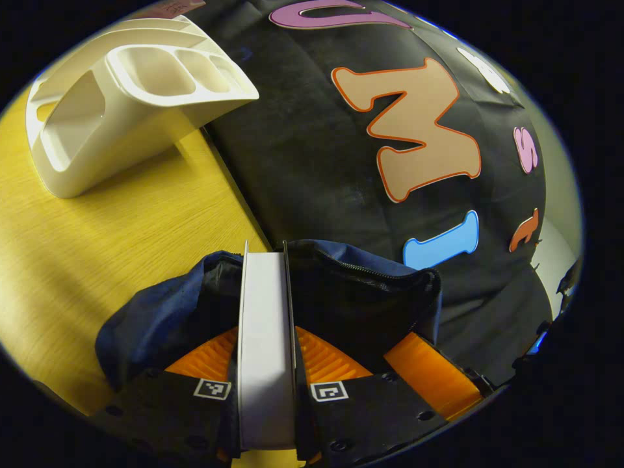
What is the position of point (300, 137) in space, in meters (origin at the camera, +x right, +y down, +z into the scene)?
(-0.014, -0.212, 0.364)

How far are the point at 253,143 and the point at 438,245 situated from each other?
0.55 meters

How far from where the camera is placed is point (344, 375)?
80 mm

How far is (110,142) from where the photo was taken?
0.08 metres

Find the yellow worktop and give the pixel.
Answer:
(71, 247)

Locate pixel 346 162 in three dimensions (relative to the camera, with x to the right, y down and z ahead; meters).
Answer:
(0.074, -0.164, 0.398)

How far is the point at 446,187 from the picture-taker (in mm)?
419

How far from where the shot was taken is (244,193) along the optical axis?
457 mm

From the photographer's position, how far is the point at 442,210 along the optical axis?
18.10 inches

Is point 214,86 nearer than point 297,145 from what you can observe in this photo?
Yes

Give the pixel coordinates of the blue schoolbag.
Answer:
[162, 312]

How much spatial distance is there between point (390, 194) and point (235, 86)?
386mm

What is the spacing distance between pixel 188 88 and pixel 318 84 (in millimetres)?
299

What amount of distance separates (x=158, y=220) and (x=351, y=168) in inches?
14.31

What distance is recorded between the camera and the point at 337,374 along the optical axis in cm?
8.1

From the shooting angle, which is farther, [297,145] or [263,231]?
[263,231]

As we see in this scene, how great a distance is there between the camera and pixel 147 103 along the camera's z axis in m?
0.07

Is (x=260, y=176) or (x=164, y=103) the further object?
(x=260, y=176)

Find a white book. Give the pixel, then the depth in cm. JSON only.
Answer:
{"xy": [264, 338], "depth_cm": 10.9}

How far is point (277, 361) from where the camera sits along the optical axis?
0.318 feet
